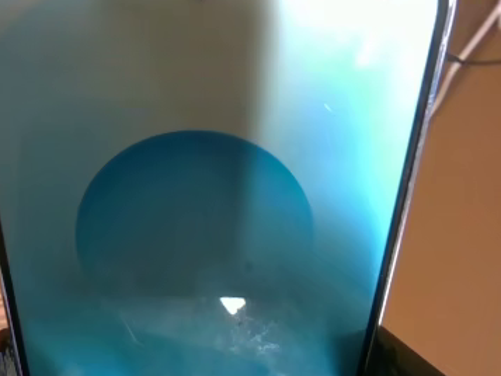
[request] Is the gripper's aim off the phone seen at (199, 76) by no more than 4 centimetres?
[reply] No.
